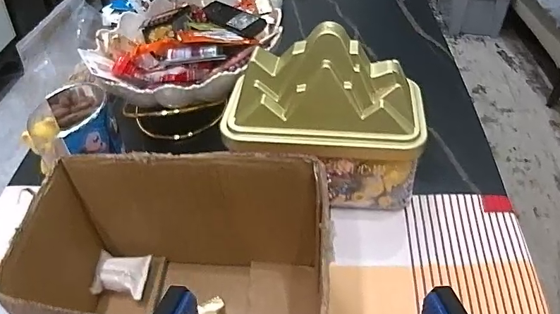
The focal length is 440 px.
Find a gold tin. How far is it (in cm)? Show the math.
Location: (321, 99)
Edges: (248, 67), (418, 159)
Apparent span = sqrt((418 - 248)**2 + (159 - 67)**2) = 193 px
Actual span ~ 18.9 cm
Distance from the camera = focal length * actual span / apparent span = 440 * 18.9 / 193 = 43.1 cm
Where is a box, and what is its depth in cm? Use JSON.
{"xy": [238, 226], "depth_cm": 38.3}
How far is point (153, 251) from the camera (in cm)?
41.6
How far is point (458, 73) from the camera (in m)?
0.685
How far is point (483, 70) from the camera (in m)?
1.416
